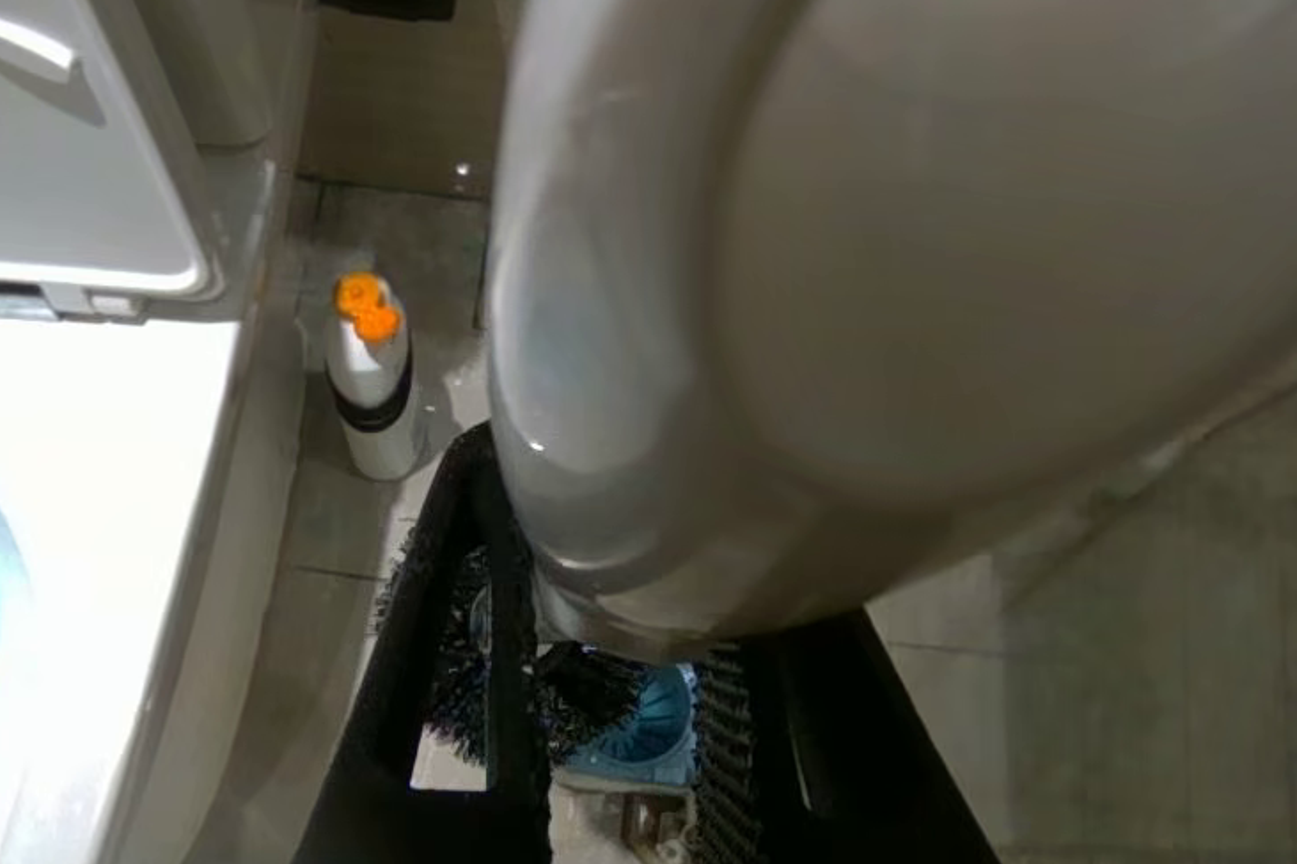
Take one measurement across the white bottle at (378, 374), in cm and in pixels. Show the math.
Real size ~ 6.0 cm
Endpoints: (328, 382), (414, 370)
Size in the image = sqrt((414 - 328)**2 + (382 - 370)**2) = 87 px
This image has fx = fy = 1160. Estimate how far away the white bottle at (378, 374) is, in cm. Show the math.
Distance from the camera = focal length * real size / size in the image = 1160 * 6.0 / 87 = 80.0 cm
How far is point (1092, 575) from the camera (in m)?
0.958
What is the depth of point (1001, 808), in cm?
90.7
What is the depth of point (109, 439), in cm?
56.1
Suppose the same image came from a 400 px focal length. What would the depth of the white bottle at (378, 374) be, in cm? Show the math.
Distance from the camera = focal length * real size / size in the image = 400 * 6.0 / 87 = 27.6 cm
